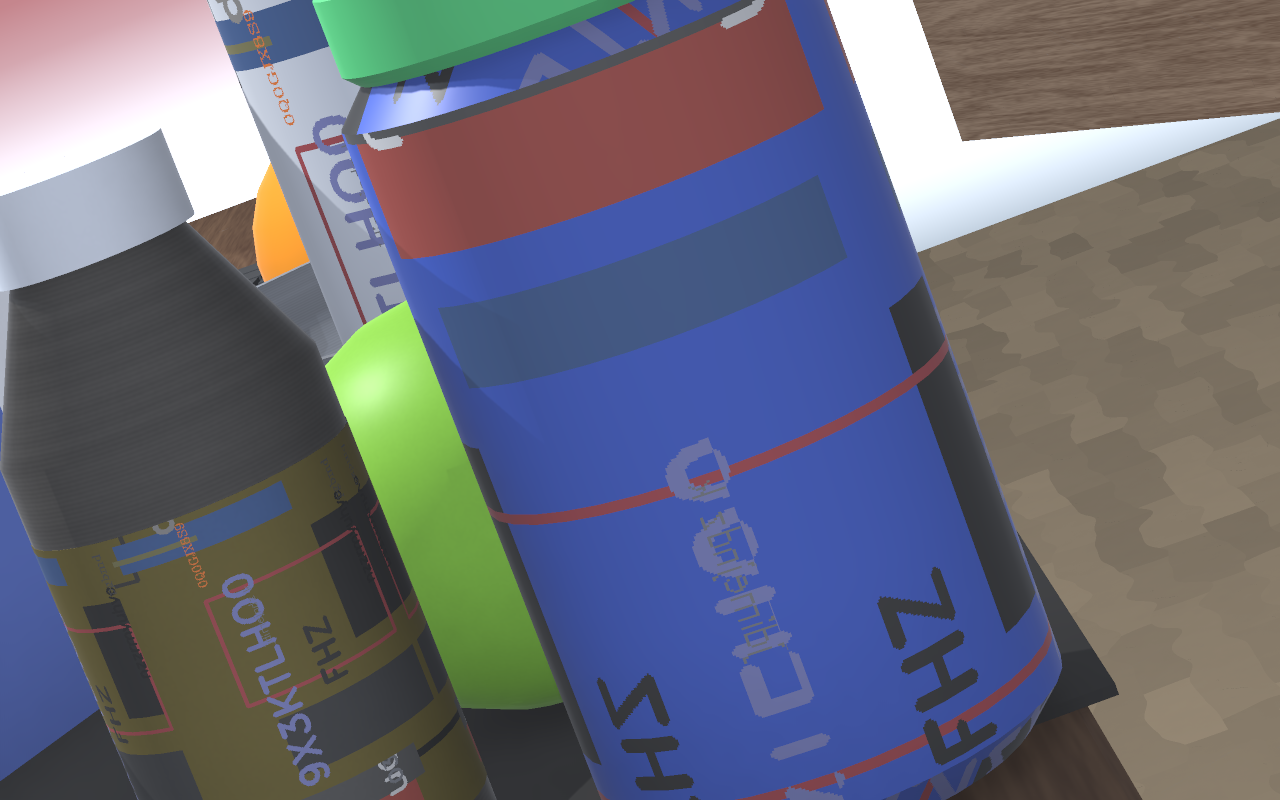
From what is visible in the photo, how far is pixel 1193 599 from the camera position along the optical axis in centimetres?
313.2

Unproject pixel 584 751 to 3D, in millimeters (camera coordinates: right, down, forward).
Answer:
(-8, 50, 484)

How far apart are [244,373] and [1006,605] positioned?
4.33 inches

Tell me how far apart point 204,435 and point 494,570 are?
0.087m

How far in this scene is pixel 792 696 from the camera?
454 mm

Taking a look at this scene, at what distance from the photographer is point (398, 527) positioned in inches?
21.50

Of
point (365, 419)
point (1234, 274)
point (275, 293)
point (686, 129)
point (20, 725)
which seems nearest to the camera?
point (686, 129)

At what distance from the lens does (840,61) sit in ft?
1.518

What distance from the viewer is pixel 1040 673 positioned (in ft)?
1.553

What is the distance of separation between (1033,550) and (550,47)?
3.062 meters

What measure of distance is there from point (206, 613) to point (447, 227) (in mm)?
66

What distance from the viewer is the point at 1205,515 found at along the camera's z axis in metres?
3.369

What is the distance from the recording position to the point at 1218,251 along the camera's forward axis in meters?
4.471

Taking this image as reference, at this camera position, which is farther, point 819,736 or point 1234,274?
point 1234,274

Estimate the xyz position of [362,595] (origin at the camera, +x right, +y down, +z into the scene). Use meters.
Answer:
(-0.039, 0.028, 0.481)

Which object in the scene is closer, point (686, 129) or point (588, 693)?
point (686, 129)

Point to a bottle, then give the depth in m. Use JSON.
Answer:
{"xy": [207, 508], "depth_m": 0.468}

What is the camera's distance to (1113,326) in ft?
14.042
